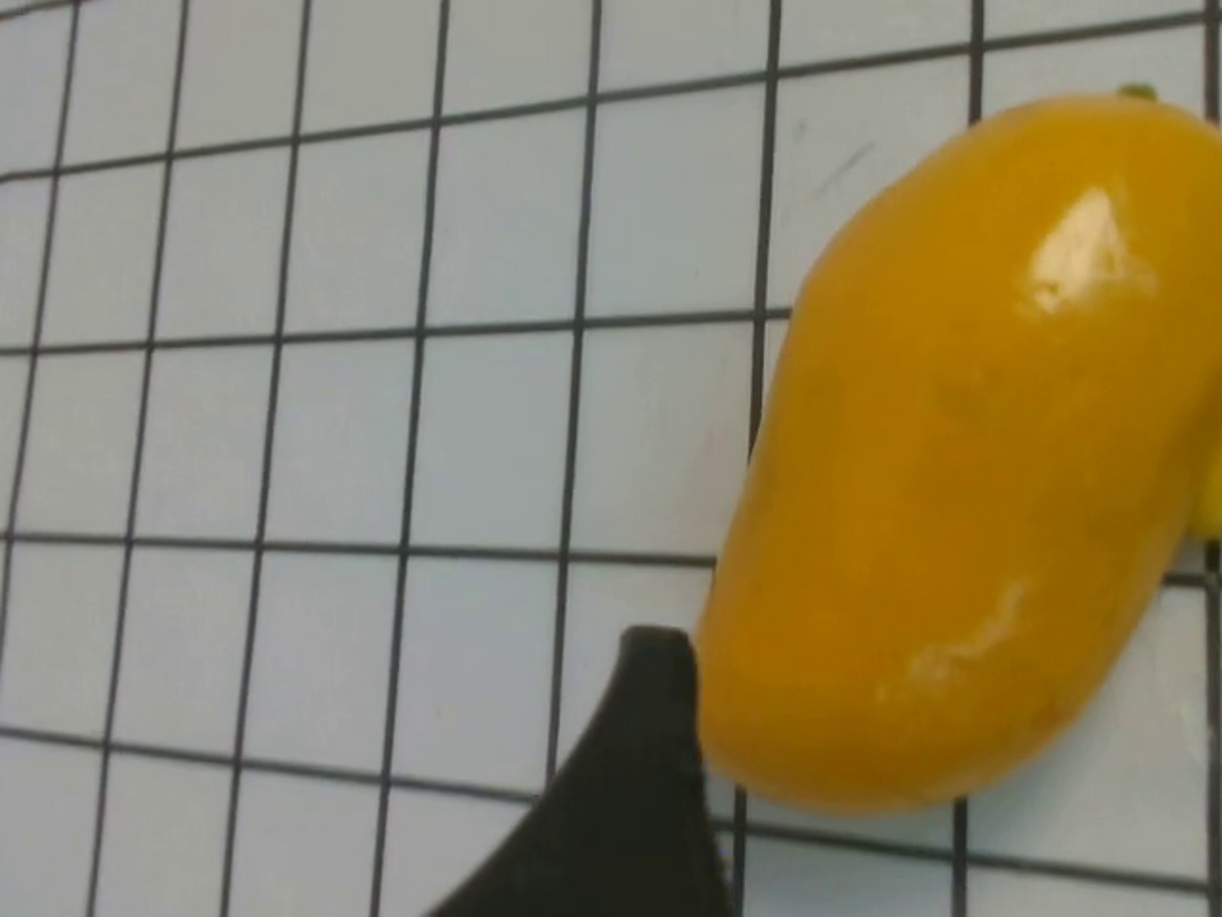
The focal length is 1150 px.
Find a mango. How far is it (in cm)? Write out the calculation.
Location: (986, 467)
Edge pixels: (889, 811), (1105, 94)
Size in pixels = √((1105 - 889)² + (811 - 94)²) = 749 px
Actual size ≈ 10.8 cm
Distance from the camera = focal length · actual size / size in pixels = 1150 · 10.8 / 749 = 16.6 cm
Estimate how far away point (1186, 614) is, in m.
0.194
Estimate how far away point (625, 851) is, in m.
0.072
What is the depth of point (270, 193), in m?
0.293
